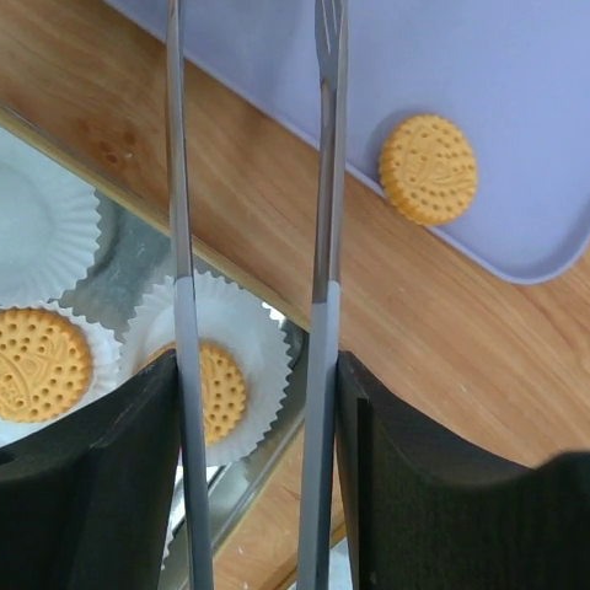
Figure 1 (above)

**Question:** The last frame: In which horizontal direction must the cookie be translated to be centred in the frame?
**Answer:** Left.

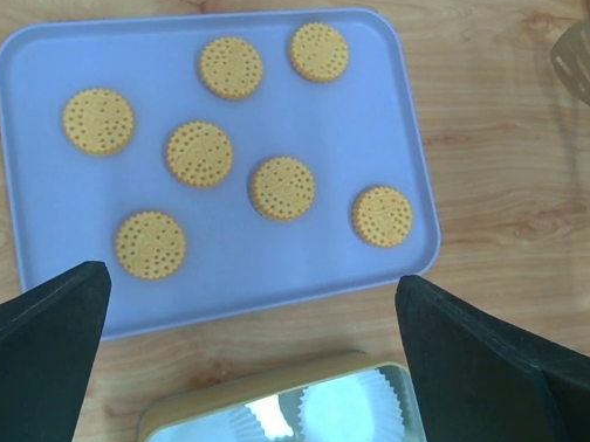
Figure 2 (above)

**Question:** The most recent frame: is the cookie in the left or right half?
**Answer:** Left.

